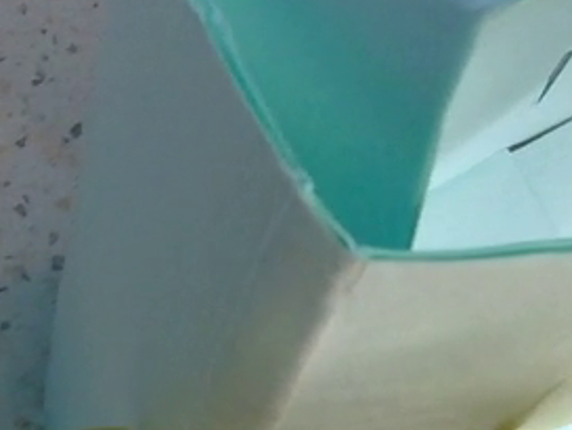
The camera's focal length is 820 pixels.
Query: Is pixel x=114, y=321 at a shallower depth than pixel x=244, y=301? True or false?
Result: False.
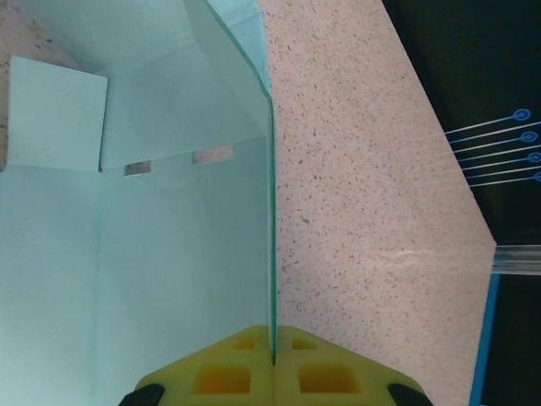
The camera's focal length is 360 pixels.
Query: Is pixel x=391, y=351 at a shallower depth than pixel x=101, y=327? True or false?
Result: False.
